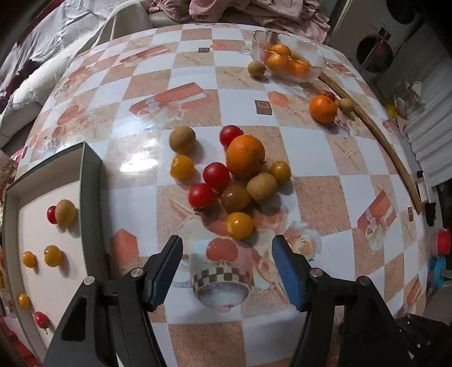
<question>Which object lies further away from the lens, the bowl @ (288,59) or the tray @ (90,181)?
A) the tray
B) the bowl</question>
<answer>B</answer>
<question>Please tell me the depth of the counter @ (325,158) as seen from the camera.
A) 18.0 centimetres
B) 8.5 centimetres</question>
<answer>A</answer>
<question>Say the depth of the yellow tomato @ (239,225).
A) 1.8 centimetres
B) 13.0 centimetres
C) 3.5 centimetres
D) 6.8 centimetres</question>
<answer>B</answer>
<question>how wide would u say the yellow tomato @ (239,225) is
A) 2.2 centimetres
B) 7.1 centimetres
C) 3.9 centimetres</question>
<answer>A</answer>
